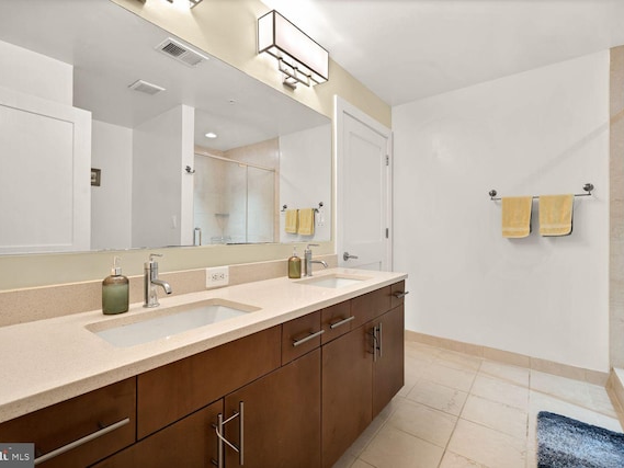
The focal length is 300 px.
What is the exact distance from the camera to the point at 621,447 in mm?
1467

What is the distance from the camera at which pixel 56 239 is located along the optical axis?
953mm

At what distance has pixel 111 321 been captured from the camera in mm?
916

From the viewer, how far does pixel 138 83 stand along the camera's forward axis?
117cm

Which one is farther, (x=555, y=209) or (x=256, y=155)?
(x=555, y=209)

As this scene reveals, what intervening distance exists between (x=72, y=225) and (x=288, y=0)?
5.17 ft

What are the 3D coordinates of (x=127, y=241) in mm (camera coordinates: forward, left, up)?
(1121, 696, -29)

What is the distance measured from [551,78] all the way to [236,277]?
271cm

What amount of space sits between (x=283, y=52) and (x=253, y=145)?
534 millimetres

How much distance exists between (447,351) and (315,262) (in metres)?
1.68

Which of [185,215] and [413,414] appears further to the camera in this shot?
[413,414]

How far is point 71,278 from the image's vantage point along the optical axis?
98cm

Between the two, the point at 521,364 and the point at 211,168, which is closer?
the point at 211,168

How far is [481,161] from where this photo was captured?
8.35ft

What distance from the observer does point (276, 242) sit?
179 centimetres

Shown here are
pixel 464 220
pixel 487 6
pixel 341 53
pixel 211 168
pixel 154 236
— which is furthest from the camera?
pixel 464 220

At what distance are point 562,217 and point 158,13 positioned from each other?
8.86ft

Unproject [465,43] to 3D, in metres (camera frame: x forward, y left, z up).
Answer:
(2.03, -1.04, 1.29)

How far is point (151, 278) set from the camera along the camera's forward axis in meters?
1.06

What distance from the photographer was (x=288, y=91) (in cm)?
183

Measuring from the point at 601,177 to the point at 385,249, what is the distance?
163 cm

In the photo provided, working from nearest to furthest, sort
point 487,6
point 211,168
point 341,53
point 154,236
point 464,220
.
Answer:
point 154,236
point 211,168
point 487,6
point 341,53
point 464,220

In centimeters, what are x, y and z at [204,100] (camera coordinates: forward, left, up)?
(140, 51, 63)
